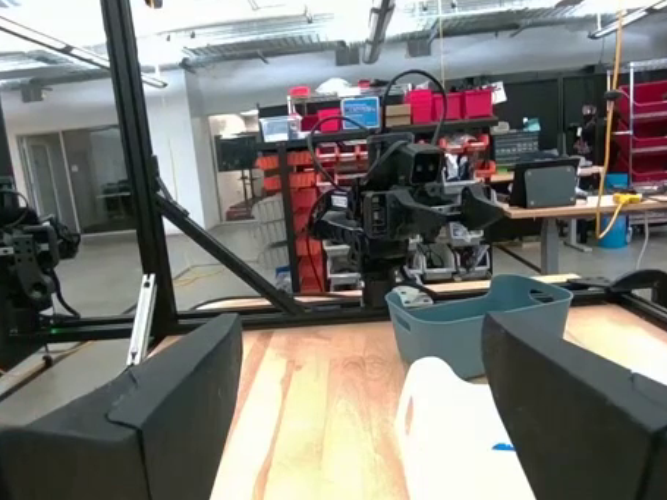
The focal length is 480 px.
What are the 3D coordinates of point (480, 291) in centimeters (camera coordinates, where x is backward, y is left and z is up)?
(-81.1, -24.7, -6.9)

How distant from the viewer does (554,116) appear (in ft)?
14.458

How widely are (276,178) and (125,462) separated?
2826 mm

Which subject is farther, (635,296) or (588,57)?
(588,57)

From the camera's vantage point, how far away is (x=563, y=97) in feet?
14.452

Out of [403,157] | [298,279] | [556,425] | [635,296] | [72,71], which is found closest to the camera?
[556,425]

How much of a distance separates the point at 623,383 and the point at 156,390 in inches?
2.72

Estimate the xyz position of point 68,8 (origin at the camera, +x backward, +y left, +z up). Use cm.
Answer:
(-371.5, 216.0, 196.7)

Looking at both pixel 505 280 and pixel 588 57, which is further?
pixel 588 57

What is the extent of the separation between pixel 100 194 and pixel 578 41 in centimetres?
534.1

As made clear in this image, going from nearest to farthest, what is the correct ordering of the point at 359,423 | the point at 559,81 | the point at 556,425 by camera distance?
the point at 556,425 < the point at 359,423 < the point at 559,81

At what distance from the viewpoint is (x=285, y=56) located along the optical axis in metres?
5.159

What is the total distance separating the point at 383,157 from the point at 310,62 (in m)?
4.905

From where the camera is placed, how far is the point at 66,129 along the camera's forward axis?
501.3 centimetres

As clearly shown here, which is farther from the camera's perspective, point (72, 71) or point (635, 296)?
point (72, 71)

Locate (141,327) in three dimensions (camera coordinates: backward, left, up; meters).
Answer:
(-0.716, 0.298, -0.120)

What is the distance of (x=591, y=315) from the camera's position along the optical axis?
71.2cm

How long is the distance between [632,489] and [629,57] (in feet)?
20.099

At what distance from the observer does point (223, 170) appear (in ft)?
16.969

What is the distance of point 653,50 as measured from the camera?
4.972 meters

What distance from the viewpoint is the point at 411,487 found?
370mm

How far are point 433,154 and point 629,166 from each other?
4.275 meters

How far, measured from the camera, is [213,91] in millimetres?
5167
